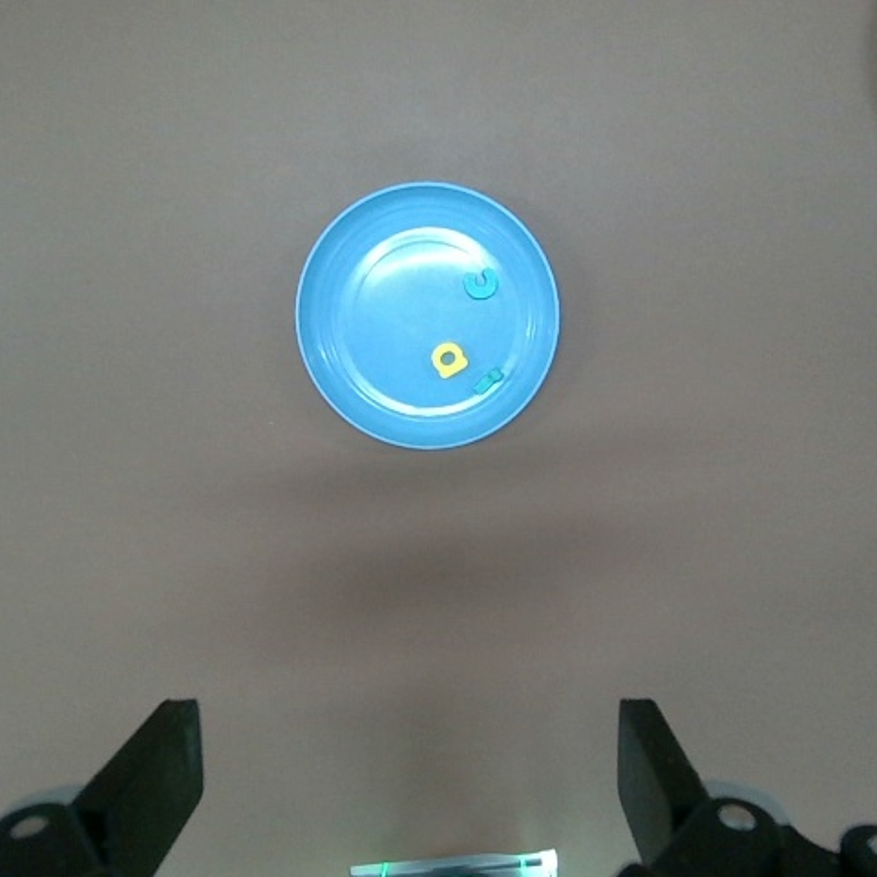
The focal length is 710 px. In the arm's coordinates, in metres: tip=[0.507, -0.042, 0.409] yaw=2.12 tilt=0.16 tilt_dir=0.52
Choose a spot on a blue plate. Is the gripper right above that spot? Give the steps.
Blue plate: at (428, 311)
Where the gripper would land: (445, 398)
Error right in the picture ≈ -0.011 m
Error up in the picture ≈ 0.068 m
Picture right, in the arm's axes = (cos(yaw), sin(yaw)) = (cos(2.12), sin(2.12)) = (-0.522, 0.853)
Picture up, in the arm's axes = (-sin(yaw), cos(yaw)) = (-0.853, -0.522)
Move = error right * picture right + error up * picture up = -0.011 * (-0.522, 0.853) + 0.068 * (-0.853, -0.522) = (-0.052, -0.045) m
Goal = tip + move = (0.507, -0.042) + (-0.052, -0.045) = (0.455, -0.087) m
Distance to move = sqrt((-0.052)^2 + (-0.045)^2) = 0.069 m
Lined up (within 0.02 m)? 0.069 >= 0.02, so no
